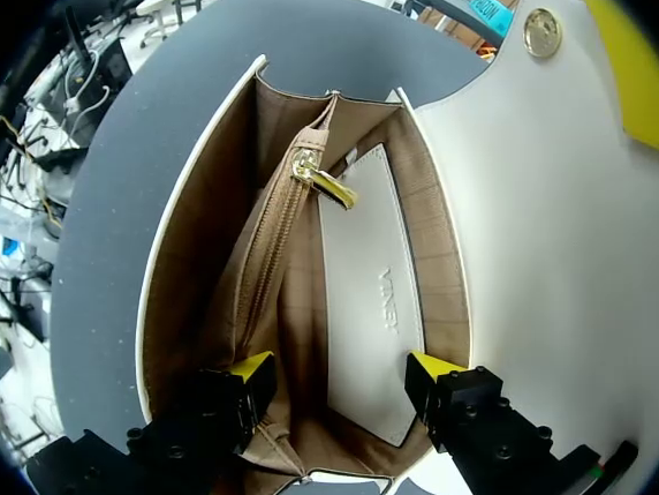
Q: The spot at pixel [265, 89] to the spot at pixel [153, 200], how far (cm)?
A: around 15.5 cm
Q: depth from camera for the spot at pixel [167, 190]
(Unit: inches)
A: around 6.7 in
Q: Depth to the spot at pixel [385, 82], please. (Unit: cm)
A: around 25.2 cm
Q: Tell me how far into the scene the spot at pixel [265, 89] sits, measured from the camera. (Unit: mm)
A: around 77 mm
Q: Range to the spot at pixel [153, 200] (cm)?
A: around 16.6 cm
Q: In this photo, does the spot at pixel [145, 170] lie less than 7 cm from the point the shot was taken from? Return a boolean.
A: false
